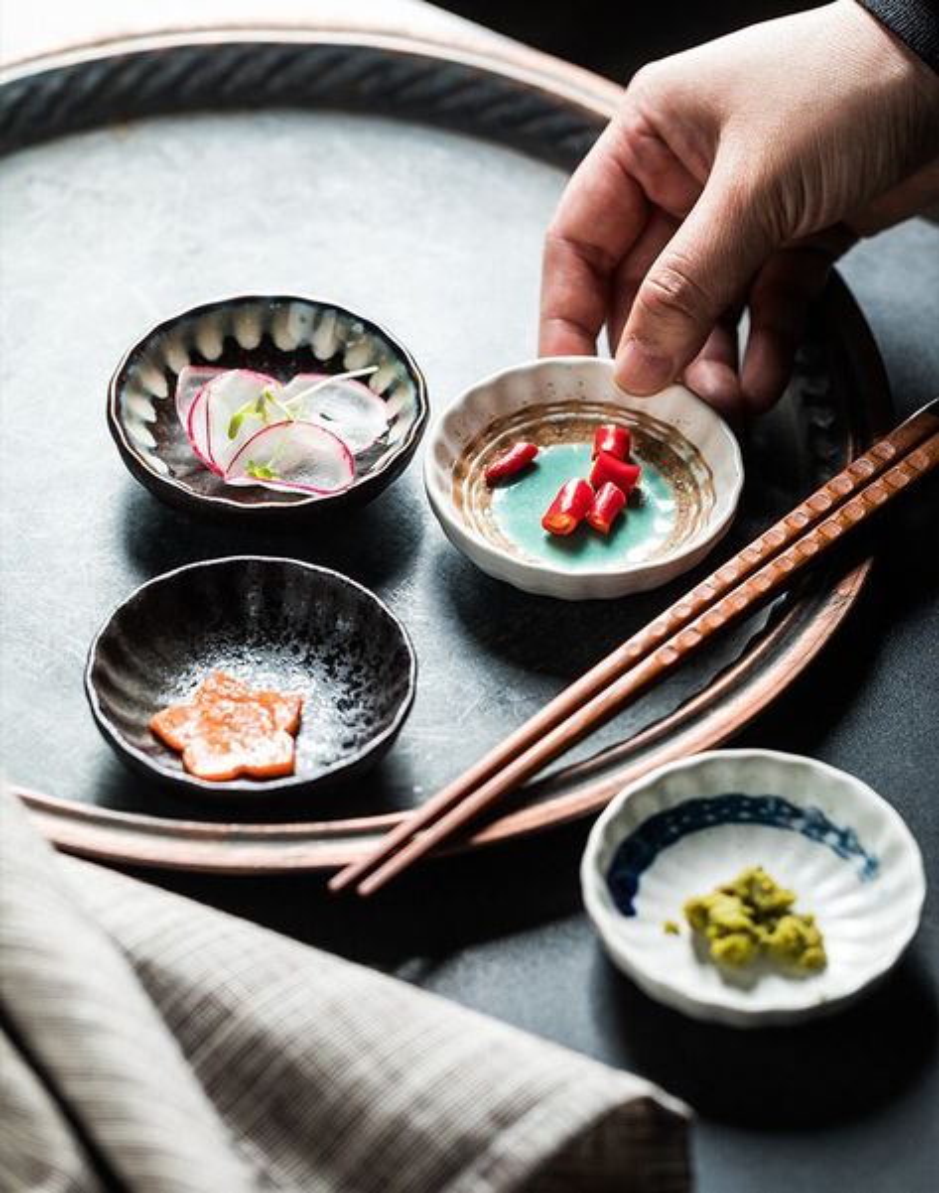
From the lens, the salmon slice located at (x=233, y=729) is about 29.6 inches away.
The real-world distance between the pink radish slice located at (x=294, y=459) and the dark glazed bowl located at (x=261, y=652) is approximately 3.2 inches.
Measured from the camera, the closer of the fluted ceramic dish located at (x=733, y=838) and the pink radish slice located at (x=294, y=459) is the fluted ceramic dish.
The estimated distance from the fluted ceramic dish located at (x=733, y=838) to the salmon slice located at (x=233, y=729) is 5.6 inches.
